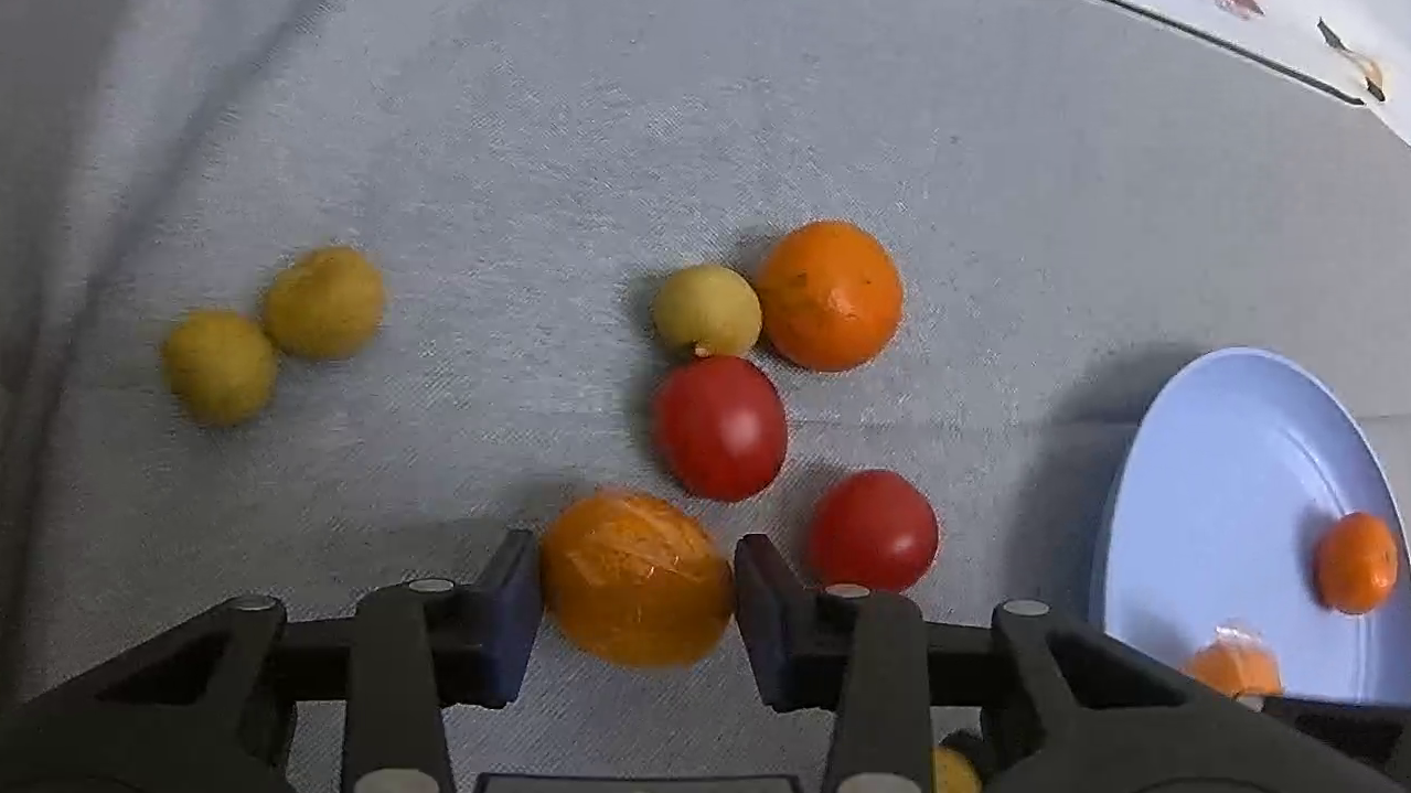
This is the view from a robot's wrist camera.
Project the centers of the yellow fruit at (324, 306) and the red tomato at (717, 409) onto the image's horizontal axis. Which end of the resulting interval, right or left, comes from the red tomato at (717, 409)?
Right
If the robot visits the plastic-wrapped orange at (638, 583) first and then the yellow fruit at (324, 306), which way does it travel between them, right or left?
Left
